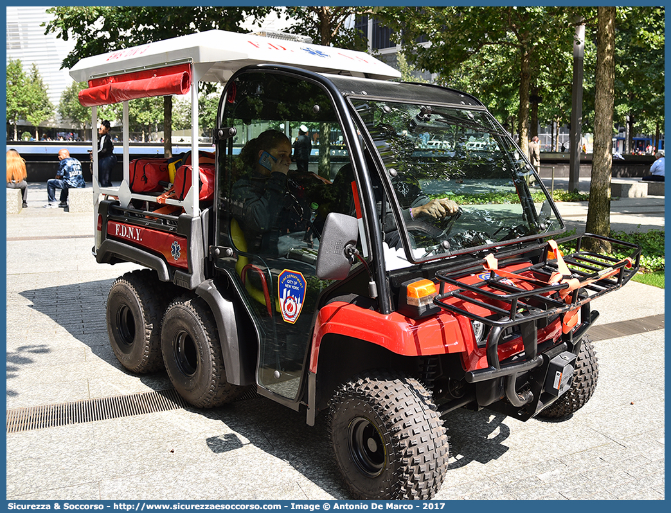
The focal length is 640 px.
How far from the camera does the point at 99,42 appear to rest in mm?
14531

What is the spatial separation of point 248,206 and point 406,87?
1.24m

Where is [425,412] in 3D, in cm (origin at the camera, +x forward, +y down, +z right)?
(318, 78, 45)

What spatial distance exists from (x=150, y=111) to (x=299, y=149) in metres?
41.2

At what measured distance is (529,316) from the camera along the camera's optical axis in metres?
3.04

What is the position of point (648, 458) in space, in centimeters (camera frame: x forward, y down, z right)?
(395, 125, 194)

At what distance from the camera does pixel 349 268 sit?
319 centimetres

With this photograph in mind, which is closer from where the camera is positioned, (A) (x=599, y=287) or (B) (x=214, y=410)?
(A) (x=599, y=287)

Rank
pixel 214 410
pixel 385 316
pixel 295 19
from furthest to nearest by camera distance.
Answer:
pixel 295 19
pixel 214 410
pixel 385 316

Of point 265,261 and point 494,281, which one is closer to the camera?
point 494,281

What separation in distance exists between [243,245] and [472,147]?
156 cm

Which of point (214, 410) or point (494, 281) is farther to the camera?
point (214, 410)

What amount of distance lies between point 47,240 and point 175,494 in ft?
30.5

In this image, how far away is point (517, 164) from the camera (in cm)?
420

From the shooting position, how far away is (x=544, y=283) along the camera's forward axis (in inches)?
140

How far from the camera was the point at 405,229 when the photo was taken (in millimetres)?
3277

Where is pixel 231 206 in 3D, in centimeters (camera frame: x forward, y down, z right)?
(417, -32, -68)

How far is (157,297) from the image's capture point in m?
5.04

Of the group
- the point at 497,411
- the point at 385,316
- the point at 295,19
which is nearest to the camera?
the point at 385,316

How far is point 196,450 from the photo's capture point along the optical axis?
13.1 ft

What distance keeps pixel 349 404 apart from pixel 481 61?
22634mm

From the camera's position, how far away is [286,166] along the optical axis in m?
3.94

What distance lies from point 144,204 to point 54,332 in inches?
81.5
